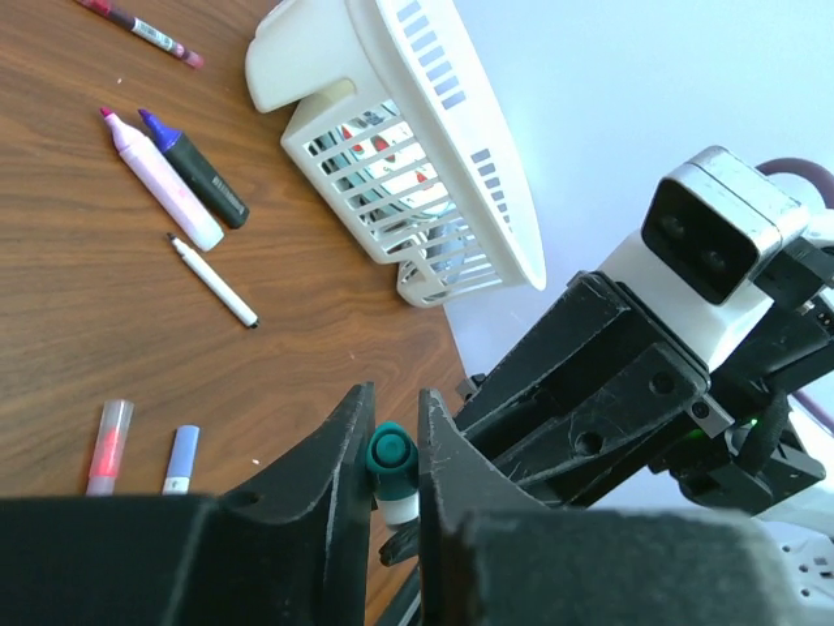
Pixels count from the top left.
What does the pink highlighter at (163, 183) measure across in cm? 2.2 cm.
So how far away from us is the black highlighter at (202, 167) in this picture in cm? 35.9 cm.
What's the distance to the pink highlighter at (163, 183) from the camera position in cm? 32.6 cm.
